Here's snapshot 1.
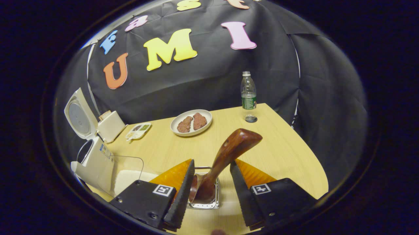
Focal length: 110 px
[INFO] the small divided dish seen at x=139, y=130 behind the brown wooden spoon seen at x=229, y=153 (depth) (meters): 0.406
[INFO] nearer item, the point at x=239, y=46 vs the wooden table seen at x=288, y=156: wooden table seen at x=288, y=156
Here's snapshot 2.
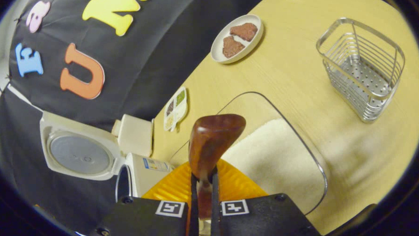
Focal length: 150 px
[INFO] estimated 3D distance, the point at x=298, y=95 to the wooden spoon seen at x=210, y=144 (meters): 0.215
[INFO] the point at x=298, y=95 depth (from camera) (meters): 0.224
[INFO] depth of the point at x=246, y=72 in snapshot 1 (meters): 0.338
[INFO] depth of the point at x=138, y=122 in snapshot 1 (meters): 0.700
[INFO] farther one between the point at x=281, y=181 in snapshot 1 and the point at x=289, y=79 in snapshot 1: point at x=289, y=79 in snapshot 1
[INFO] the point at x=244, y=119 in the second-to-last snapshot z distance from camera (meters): 0.438
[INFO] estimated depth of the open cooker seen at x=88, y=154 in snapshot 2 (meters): 0.289
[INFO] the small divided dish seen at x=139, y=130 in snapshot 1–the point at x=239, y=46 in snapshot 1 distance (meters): 0.832
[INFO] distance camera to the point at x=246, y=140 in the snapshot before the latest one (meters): 0.089
